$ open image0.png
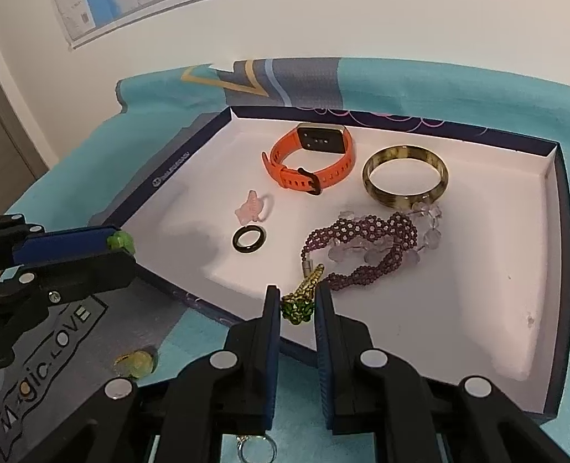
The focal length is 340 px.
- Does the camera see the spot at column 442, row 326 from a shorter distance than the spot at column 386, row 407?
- no
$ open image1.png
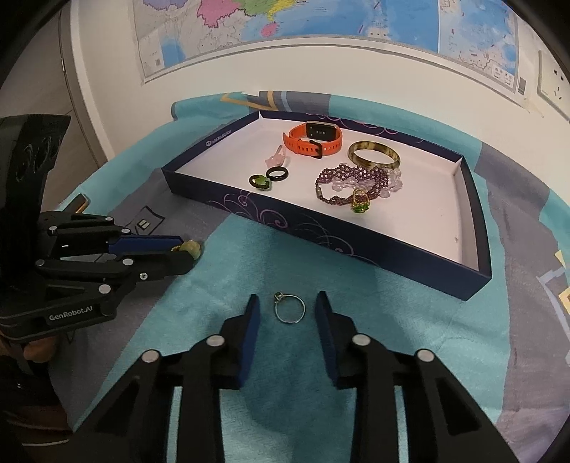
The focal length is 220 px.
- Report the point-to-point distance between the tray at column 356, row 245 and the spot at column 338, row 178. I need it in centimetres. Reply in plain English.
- The spot at column 338, row 178 lies at a distance from the tray at column 356, row 245 of about 8.4 centimetres.
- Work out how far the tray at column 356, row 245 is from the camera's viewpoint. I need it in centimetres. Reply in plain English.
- Measured from the camera, the tray at column 356, row 245 is 13.4 centimetres away.
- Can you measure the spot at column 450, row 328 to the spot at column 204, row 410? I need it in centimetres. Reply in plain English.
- The 3D distance between the spot at column 450, row 328 and the spot at column 204, row 410 comes to 14.0 centimetres.
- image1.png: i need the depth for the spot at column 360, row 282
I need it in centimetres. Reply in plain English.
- The distance between the lens and the spot at column 360, row 282 is 13.3 centimetres.
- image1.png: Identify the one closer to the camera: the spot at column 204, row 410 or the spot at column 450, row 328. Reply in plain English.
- Between the spot at column 204, row 410 and the spot at column 450, row 328, the one closer to the camera is the spot at column 204, row 410.
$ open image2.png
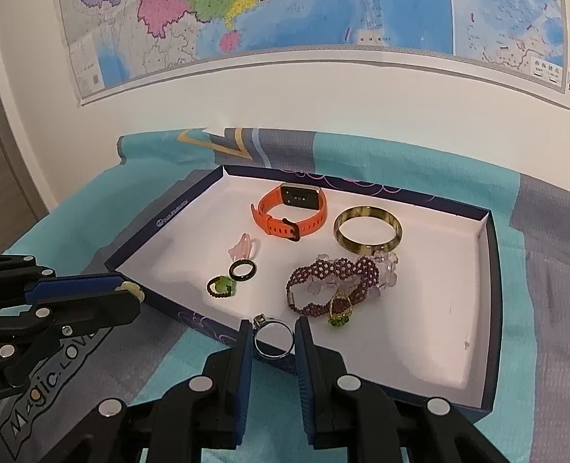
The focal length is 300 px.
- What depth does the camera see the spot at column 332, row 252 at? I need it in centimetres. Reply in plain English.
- The range from the camera to the spot at column 332, row 252 is 24.5 centimetres.
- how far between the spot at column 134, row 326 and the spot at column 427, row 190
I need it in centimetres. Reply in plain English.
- The 3D distance between the spot at column 134, row 326 and the spot at column 427, row 190 comes to 32.6 centimetres.
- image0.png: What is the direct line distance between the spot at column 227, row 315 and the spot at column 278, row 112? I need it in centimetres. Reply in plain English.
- The distance of the spot at column 227, row 315 from the spot at column 278, row 112 is about 20.2 centimetres.
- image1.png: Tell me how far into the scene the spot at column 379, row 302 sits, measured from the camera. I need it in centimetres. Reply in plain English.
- From where the picture was taken, the spot at column 379, row 302 is about 12.3 centimetres away.
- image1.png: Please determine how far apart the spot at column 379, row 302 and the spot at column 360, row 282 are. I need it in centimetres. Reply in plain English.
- As the crow flies, the spot at column 379, row 302 to the spot at column 360, row 282 is 1.8 centimetres.
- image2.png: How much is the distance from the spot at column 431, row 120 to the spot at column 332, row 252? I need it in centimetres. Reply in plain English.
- The 3D distance between the spot at column 431, row 120 and the spot at column 332, row 252 comes to 19.5 centimetres.
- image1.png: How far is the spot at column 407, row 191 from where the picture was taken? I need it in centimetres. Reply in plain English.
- The z-distance from the camera to the spot at column 407, row 191 is 18.6 centimetres.
